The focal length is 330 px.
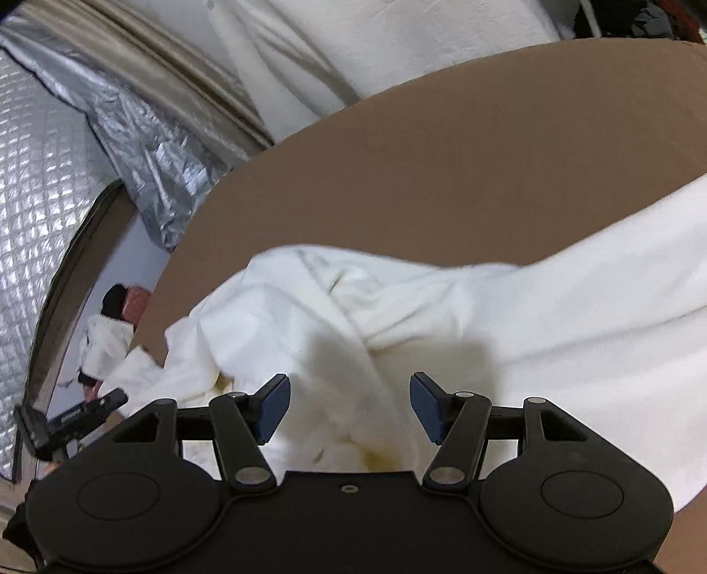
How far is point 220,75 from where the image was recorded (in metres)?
1.09

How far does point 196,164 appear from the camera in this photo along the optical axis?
114.3cm

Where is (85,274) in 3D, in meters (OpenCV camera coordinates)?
(-0.995, -0.120, 0.945)

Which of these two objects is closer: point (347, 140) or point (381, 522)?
point (381, 522)

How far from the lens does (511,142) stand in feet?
0.87

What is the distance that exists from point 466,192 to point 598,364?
0.619 feet

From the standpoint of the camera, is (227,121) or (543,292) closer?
(543,292)

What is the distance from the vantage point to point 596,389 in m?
0.14

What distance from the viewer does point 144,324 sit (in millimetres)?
752

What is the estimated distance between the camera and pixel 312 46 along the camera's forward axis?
58.2 cm

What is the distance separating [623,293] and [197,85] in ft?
5.06

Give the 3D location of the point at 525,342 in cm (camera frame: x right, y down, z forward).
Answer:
(10.7, 2.2, 17.9)

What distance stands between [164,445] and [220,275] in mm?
497

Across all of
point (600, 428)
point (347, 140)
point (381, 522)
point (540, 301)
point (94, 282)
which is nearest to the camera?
point (381, 522)

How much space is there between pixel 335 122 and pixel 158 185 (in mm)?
884

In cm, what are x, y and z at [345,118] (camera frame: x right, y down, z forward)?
(-0.8, -35.8, 55.2)

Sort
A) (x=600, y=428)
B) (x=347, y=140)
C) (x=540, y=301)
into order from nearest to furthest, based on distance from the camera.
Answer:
(x=600, y=428)
(x=540, y=301)
(x=347, y=140)

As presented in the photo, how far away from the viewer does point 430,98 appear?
0.40m

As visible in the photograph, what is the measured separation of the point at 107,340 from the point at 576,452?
104.0 centimetres

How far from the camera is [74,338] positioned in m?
0.91

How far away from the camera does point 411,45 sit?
538mm

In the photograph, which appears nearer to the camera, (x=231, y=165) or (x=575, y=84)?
(x=575, y=84)

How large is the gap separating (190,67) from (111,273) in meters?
0.92
